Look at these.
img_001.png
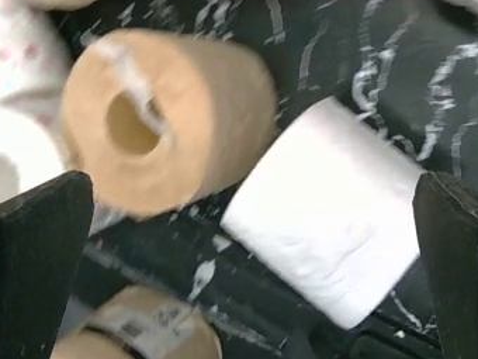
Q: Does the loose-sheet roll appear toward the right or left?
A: left
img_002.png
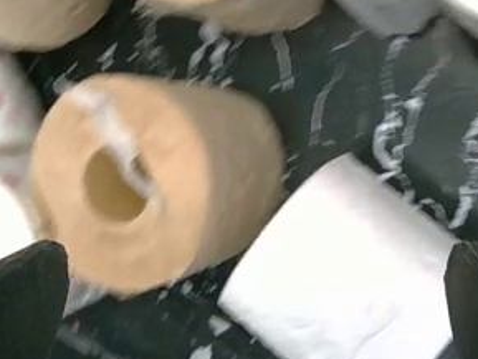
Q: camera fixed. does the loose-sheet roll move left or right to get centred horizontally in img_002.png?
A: right
